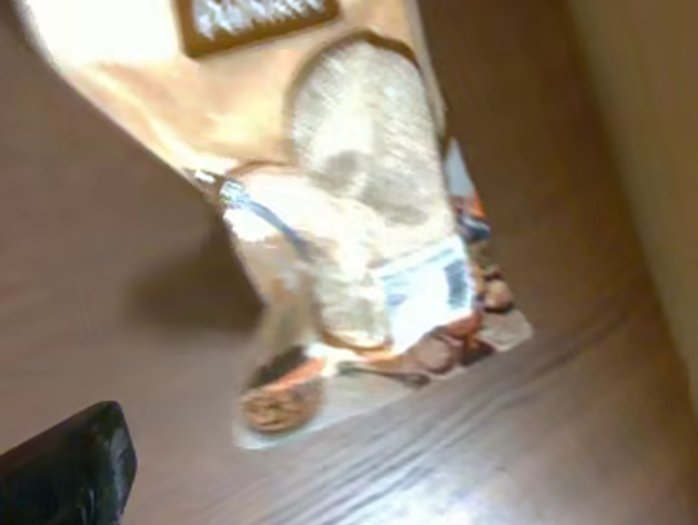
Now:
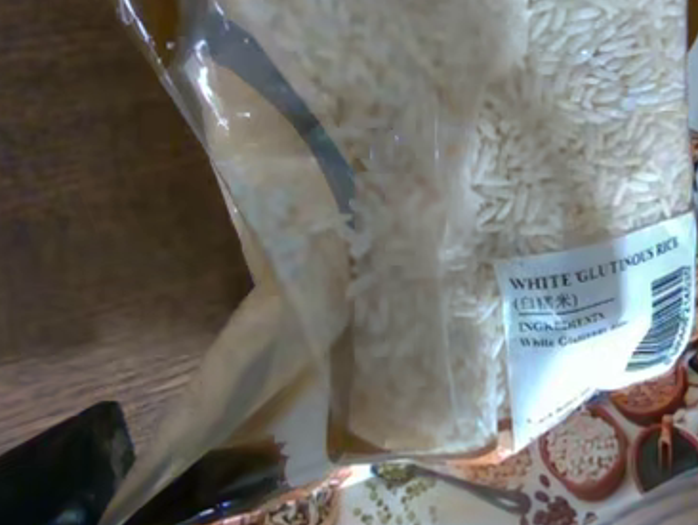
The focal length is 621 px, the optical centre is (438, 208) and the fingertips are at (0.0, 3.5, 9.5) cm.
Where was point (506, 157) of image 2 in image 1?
[368, 226]
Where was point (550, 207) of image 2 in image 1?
[391, 244]
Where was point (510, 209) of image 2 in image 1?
[374, 248]
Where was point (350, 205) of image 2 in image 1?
[308, 257]
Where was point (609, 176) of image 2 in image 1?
[414, 226]
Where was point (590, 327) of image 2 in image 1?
[420, 292]
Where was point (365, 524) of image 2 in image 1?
[336, 389]
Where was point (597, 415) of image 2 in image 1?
[437, 338]
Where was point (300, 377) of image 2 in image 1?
[300, 323]
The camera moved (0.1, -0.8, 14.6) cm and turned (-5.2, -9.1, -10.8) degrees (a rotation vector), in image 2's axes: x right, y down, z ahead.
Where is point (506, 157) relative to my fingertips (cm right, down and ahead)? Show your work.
Match in image 1: (368, 226)
Lens distortion: small
With the camera's turn undone = (368, 226) rotated by (5.2, 9.1, 10.8) degrees = (470, 166)
Disparity in x = 470 - 506 = -36 px
Pixels from centre = 470 - 438 = 32 px
Depth = (focal length * move right - pixels from centre * move ahead) / disparity = (621 * 0.1 - 32 * 14.6) / (-36) = (62.1 - 467.2) / (-36) = -405.1 / (-36) = 11.3 cm
Right of the camera = (x - centre x) * depth / focal length = (506 - 438) * 11.3 / 621 = 1.2 cm
Down from the camera = (y - centre y) * depth / focal length = (157 - 208) * 11.3 / 621 = -0.9 cm
Offset = (right, down, depth) - fingertips = (1.2, -0.9, 11.3) - (0.0, 3.5, 9.5) = (1.2, -4.4, 1.8) cm
Between the fingers? no
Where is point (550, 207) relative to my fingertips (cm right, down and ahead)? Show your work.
Match in image 1: (391, 244)
Lens distortion: small
With the camera's turn undone = (391, 244) rotated by (5.2, 9.1, 10.8) degrees = (489, 188)
Disparity in x = 489 - 550 = -61 px
Pixels from centre = 489 - 438 = 51 px
Depth = (focal length * move right - pixels from centre * move ahead) / disparity = (621 * 0.1 - 51 * 14.6) / (-61) = (62.1 - 744.6) / (-61) = -682.5 / (-61) = 11.2 cm
Right of the camera = (x - centre x) * depth / focal length = (550 - 438) * 11.2 / 621 = 2.0 cm
Down from the camera = (y - centre y) * depth / focal length = (207 - 208) * 11.2 / 621 = 0.0 cm
Offset = (right, down, depth) - fingertips = (2.0, 0.0, 11.2) - (0.0, 3.5, 9.5) = (2.0, -3.5, 1.7) cm
Between the fingers? no
